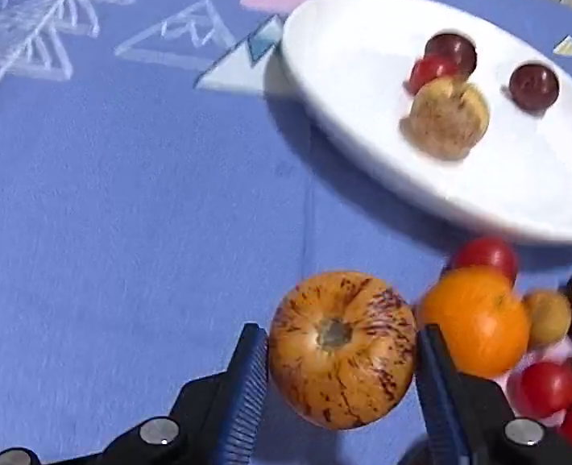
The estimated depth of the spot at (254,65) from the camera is 12 inches.
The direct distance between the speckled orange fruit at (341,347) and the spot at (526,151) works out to 10 inches.
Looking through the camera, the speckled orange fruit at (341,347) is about 4 inches away.
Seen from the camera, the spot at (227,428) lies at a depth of 3 inches.
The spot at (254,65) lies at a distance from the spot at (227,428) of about 10 inches.
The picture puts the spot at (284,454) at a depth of 6 inches.
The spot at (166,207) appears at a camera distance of 9 inches.
